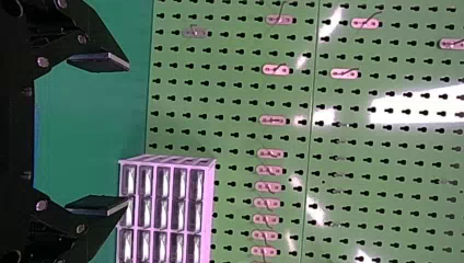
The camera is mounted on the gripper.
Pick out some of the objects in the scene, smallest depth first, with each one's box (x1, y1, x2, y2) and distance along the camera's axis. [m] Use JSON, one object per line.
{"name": "purple drawer cabinet", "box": [116, 155, 216, 263], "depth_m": 0.570}
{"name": "pink pegboard hook", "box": [351, 18, 380, 30], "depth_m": 0.681}
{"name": "pink pegboard hook", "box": [330, 68, 360, 80], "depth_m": 0.689}
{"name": "pink pegboard hook", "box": [263, 64, 291, 76], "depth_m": 0.693}
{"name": "green pegboard", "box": [147, 0, 464, 263], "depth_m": 0.695}
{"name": "pink pegboard hook", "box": [266, 14, 293, 25], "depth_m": 0.698}
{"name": "pink pegboard hook", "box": [259, 115, 287, 126], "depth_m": 0.705}
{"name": "pink pegboard hook", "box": [257, 149, 285, 159], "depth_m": 0.706}
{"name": "pink pegboard hook", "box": [182, 24, 209, 38], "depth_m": 0.706}
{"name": "pink pegboard hook", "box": [255, 182, 282, 194], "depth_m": 0.707}
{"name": "pink pegboard hook", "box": [253, 214, 279, 226], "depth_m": 0.711}
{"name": "pink pegboard hook", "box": [254, 197, 280, 209], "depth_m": 0.712}
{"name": "pink pegboard hook", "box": [256, 165, 283, 175], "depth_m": 0.712}
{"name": "pink pegboard hook", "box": [251, 245, 278, 258], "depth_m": 0.713}
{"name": "pink pegboard hook", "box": [252, 230, 278, 241], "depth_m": 0.714}

